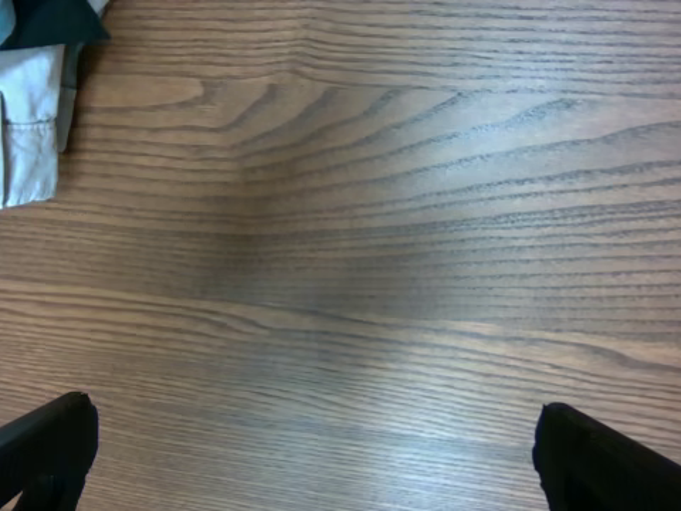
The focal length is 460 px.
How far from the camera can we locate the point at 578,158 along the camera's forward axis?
0.232 metres

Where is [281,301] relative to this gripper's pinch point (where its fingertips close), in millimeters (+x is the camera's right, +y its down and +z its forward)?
(-28, -8, 167)

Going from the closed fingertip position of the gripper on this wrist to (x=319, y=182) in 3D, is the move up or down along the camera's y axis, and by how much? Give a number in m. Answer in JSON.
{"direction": "up", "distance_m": 0.073}

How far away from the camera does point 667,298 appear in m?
0.244

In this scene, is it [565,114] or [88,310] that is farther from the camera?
[88,310]

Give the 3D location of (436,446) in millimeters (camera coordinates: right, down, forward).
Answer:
(56, 113, 274)

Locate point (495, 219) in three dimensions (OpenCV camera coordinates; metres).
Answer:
(0.080, -0.019, 0.242)

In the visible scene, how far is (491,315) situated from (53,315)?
262 millimetres

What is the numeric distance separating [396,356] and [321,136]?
0.422 feet

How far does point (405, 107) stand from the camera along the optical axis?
23.4cm

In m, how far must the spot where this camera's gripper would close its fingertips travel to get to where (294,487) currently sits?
0.226

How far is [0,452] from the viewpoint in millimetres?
66

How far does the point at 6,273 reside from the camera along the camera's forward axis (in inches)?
10.77

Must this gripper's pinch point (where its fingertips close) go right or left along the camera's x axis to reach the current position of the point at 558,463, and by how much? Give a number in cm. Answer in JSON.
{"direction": "right", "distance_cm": 4.7}

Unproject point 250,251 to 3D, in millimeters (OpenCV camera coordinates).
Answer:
(-51, -2, 257)

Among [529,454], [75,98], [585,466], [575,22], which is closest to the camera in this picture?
[585,466]

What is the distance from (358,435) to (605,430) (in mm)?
215

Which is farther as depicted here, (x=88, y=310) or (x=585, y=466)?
(x=88, y=310)

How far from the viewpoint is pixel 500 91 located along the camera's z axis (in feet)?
0.750

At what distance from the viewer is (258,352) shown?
10.64 inches

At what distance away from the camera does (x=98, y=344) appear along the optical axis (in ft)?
0.914

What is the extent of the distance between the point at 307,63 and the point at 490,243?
5.21 inches

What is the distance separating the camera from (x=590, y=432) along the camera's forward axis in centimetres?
8.0

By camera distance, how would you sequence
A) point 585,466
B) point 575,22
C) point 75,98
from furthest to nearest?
point 75,98 > point 575,22 > point 585,466

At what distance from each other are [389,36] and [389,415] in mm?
206

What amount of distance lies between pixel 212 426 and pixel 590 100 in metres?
0.277
